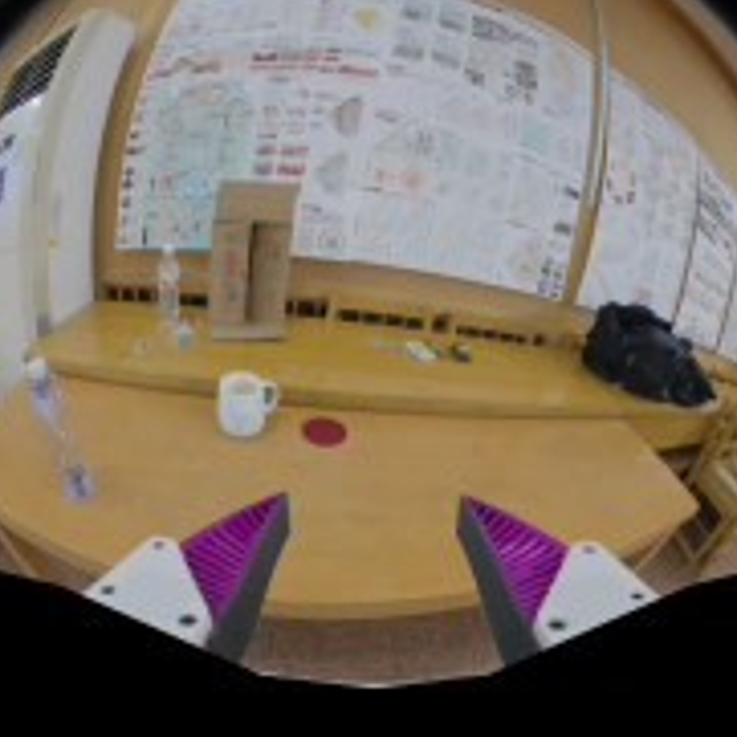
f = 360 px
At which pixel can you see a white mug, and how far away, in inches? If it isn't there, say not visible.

[246, 405], 23.3 inches

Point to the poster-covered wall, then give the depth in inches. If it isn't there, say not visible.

[368, 95], 33.9 inches

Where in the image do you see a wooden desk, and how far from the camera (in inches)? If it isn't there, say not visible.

[409, 502], 22.1 inches

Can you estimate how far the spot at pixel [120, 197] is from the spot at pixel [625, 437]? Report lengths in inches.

Close to 71.1 inches.

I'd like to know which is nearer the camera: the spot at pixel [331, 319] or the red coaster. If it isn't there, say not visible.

Looks like the red coaster.

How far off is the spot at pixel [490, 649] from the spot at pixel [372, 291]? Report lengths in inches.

It comes to 51.1 inches.

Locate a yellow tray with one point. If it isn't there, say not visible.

not visible

